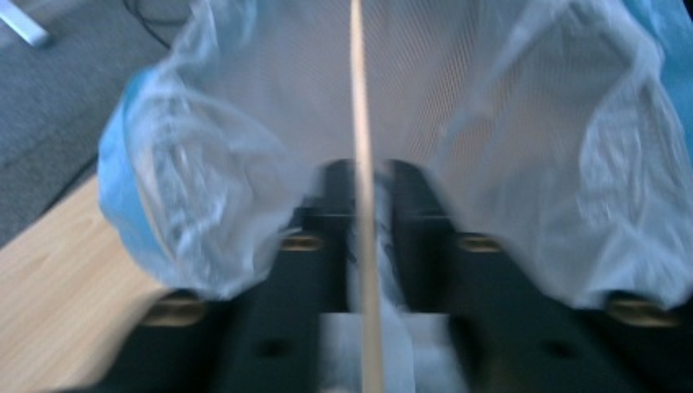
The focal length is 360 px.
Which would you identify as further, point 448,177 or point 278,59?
point 448,177

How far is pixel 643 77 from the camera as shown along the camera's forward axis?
0.17 m

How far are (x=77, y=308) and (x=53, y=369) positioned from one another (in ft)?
0.18

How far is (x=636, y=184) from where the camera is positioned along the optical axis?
0.17 meters

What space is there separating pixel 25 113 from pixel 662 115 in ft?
5.04

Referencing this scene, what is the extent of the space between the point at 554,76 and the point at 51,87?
1496 millimetres

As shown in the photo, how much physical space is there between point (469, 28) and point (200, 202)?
0.20 m

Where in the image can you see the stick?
(357,99)

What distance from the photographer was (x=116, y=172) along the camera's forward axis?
13.7 cm

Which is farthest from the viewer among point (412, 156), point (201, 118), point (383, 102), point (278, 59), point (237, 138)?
point (412, 156)

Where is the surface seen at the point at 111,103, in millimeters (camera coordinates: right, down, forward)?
(-781, -309, 1171)

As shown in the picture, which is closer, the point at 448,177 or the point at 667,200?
the point at 667,200

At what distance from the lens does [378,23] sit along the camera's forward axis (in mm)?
243

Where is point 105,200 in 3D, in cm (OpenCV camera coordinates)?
(-9.5, 0.1, 13.9)

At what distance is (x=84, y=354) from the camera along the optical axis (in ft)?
1.12

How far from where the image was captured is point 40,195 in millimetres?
1027

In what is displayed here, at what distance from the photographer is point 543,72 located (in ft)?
0.70

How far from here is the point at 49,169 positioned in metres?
1.06
